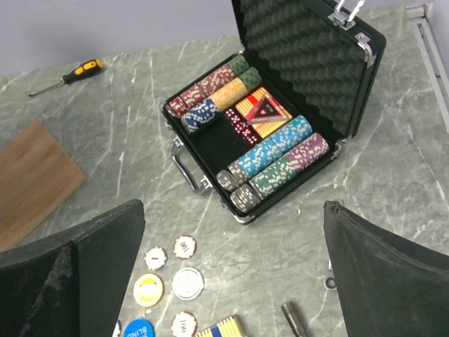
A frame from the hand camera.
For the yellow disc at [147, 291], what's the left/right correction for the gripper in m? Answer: left by 0.151 m
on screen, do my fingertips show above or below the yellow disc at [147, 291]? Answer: above
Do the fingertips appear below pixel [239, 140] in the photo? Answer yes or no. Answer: yes
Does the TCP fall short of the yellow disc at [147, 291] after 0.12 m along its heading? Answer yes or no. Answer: no
